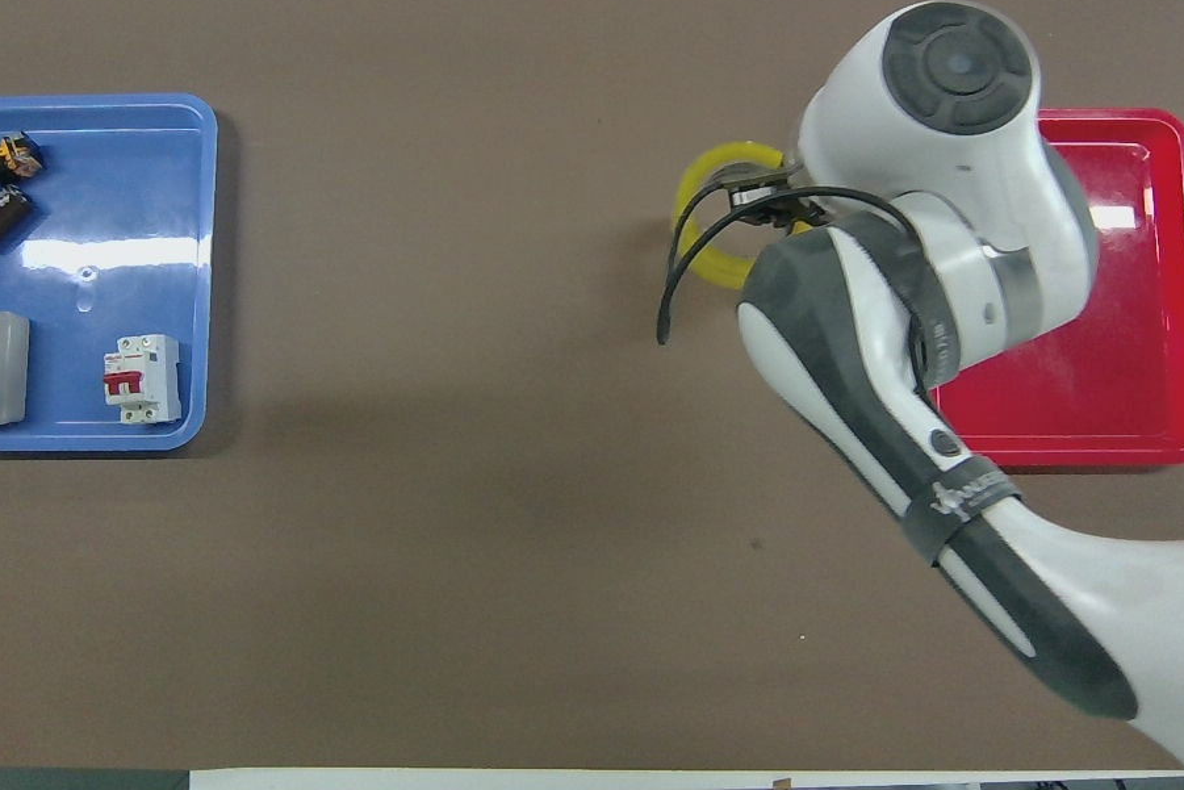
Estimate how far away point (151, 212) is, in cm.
86.4
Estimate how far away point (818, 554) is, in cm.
83.9
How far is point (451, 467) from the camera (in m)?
0.841
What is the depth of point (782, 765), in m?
0.814
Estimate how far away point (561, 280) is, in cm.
86.2
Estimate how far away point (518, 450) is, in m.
0.843
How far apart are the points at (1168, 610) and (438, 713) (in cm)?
64.2
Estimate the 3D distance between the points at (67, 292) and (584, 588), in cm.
56.0
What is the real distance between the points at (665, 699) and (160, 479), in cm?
50.8
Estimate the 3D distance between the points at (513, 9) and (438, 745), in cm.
69.8
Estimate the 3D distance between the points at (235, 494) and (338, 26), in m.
0.462
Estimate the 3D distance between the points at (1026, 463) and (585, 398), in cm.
40.7
